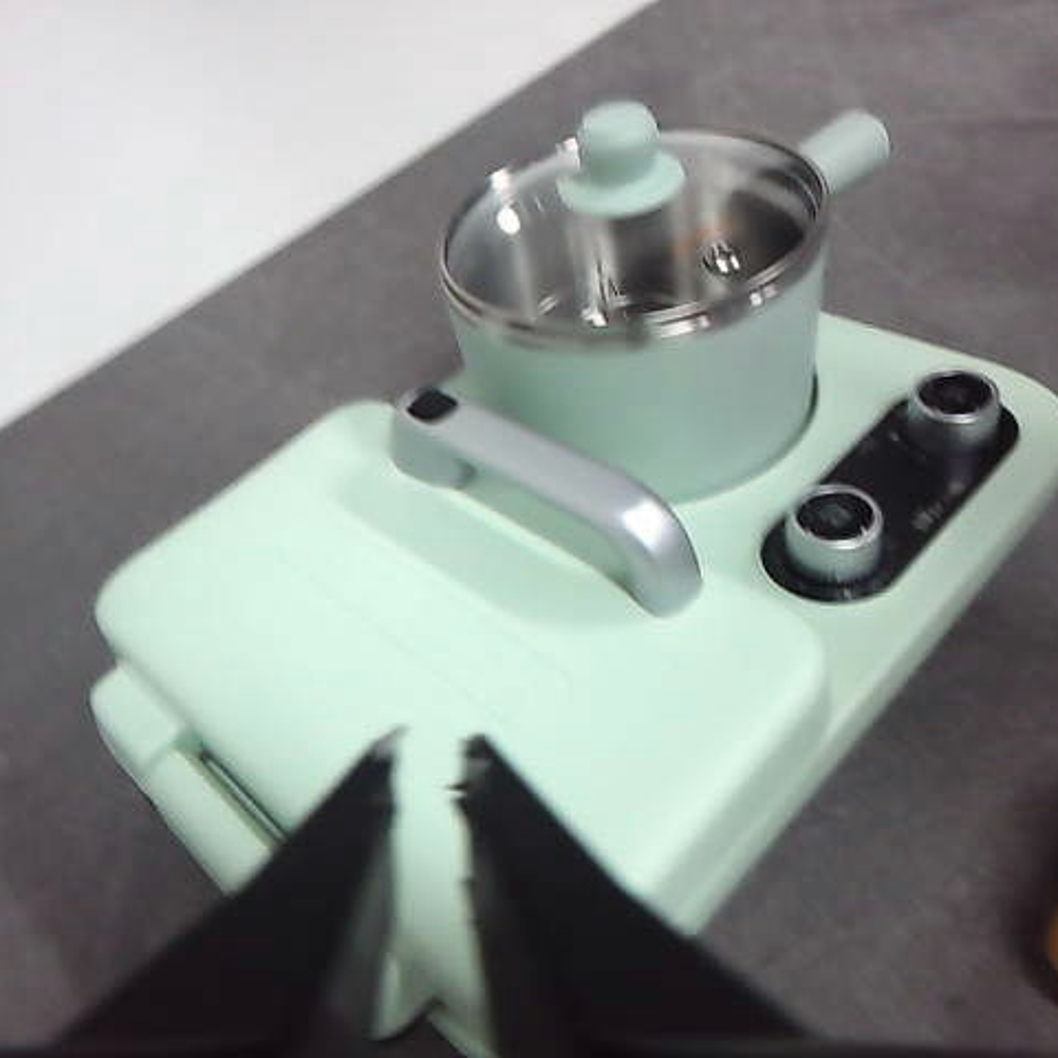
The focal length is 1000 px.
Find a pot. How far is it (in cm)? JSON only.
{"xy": [682, 336], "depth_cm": 36.1}
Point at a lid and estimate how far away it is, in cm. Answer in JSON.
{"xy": [642, 232], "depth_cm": 40.8}
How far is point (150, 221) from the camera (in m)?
0.720
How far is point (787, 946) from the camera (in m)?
0.341
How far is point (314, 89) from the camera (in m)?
0.764
